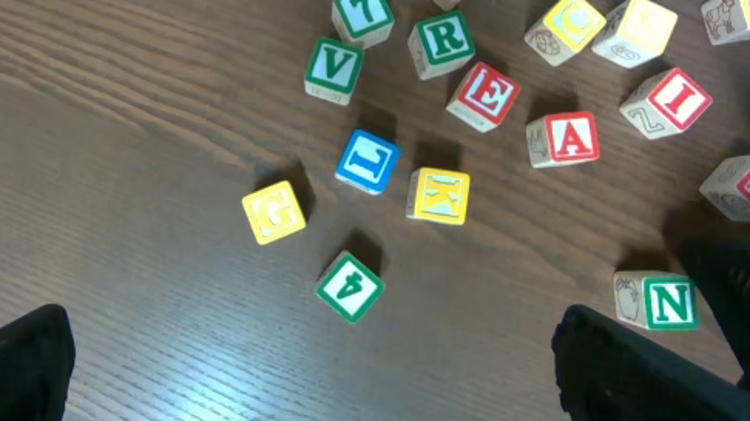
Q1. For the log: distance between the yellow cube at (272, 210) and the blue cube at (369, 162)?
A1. From the yellow cube at (272, 210) to the blue cube at (369, 162) it is 6.4 centimetres.

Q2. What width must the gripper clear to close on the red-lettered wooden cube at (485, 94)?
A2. The physical width of the red-lettered wooden cube at (485, 94) comes out to 3.3 centimetres.

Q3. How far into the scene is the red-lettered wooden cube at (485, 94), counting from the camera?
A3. Relative to the camera, the red-lettered wooden cube at (485, 94) sits at a depth of 30.2 centimetres.

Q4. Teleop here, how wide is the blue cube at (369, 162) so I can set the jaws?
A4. From the image, the width of the blue cube at (369, 162) is estimated at 3.0 centimetres.

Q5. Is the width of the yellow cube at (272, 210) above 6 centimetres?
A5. Nope.

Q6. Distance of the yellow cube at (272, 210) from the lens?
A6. Along the camera's viewing axis, the yellow cube at (272, 210) is 29.5 centimetres out.

